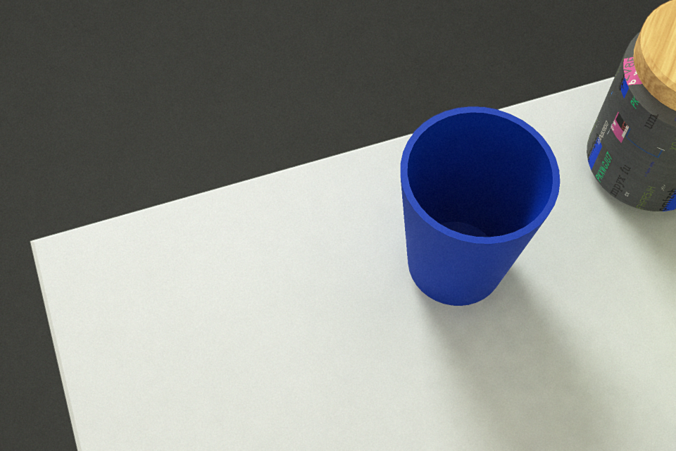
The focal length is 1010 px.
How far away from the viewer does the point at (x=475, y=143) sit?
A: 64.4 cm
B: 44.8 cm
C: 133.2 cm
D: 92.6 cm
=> B
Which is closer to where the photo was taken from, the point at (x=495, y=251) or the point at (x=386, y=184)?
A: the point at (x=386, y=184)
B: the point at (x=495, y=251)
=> B
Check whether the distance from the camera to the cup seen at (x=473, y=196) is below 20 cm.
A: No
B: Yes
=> A
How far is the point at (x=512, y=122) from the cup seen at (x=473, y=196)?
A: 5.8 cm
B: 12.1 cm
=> A
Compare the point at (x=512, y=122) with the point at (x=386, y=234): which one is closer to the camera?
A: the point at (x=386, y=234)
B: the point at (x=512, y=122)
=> B
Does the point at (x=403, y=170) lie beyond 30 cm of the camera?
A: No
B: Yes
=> B
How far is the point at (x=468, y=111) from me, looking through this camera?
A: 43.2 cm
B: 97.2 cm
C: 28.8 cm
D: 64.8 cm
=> A
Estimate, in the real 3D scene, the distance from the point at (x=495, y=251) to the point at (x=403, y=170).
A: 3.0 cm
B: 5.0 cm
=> B
